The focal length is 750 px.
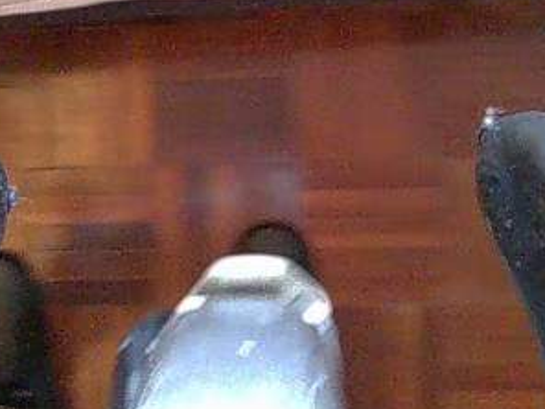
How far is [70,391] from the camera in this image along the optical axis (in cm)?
71.0

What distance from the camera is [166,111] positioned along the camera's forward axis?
679 millimetres

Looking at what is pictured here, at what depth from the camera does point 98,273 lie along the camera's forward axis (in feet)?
2.288

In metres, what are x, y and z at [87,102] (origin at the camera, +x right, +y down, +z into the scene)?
(-0.177, -0.096, 0.681)

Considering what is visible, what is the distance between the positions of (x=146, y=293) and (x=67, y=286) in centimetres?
7.6

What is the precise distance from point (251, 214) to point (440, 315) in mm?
195

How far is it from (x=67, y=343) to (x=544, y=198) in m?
0.671

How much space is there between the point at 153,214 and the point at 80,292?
0.101 meters

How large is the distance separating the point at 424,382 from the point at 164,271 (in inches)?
10.21

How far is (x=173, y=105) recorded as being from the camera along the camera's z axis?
67.9cm

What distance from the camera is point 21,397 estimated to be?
65.7 centimetres

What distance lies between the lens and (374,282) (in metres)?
0.693

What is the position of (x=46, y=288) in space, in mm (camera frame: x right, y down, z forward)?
(-216, 79, 699)

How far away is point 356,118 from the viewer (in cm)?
67.8

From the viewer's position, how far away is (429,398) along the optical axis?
705 mm

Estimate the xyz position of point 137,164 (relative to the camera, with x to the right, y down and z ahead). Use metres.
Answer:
(-0.130, -0.037, 0.688)

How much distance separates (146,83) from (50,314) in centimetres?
23.6

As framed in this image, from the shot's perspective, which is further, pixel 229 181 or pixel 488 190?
pixel 229 181

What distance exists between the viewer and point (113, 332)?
701mm
